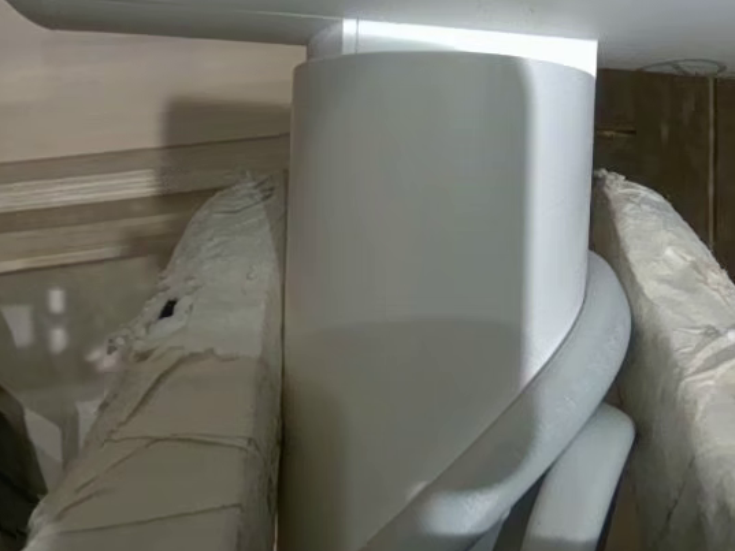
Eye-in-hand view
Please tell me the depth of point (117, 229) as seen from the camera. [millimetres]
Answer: 514 mm.
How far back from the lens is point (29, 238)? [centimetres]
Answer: Maybe 50.1 cm.
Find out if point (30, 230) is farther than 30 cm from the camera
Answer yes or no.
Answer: Yes
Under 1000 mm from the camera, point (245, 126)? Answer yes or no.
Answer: Yes
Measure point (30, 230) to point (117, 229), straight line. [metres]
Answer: 0.049 m
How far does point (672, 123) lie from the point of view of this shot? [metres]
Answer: That's 0.565 m.
